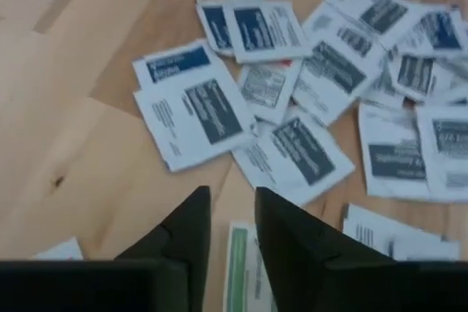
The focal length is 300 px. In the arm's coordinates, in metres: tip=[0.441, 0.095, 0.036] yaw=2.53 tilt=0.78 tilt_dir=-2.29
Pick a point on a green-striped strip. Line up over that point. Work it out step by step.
Green-striped strip: at (236, 294)
Spot straight below the gripper: (216, 219)
Error right in the image ≈ 0.010 m
Error up in the image ≈ -0.035 m
Image right, in the arm's axes = (cos(yaw), sin(yaw)) = (cos(2.53), sin(2.53)) = (-0.819, 0.574)
Image up, in the arm's axes = (-sin(yaw), cos(yaw)) = (-0.574, -0.819)
Move = error right · image right + error up · image up = 0.010 · (-0.819, 0.574) + (-0.035) · (-0.574, -0.819) = (0.012, 0.034) m
Goal = tip + move = (0.441, 0.095) + (0.012, 0.034) = (0.453, 0.129) m
Length of the move = √(0.012² + 0.034²) = 0.036 m
Lined up to begin with (within 0.02 m)? 0.036 ≥ 0.02, so no
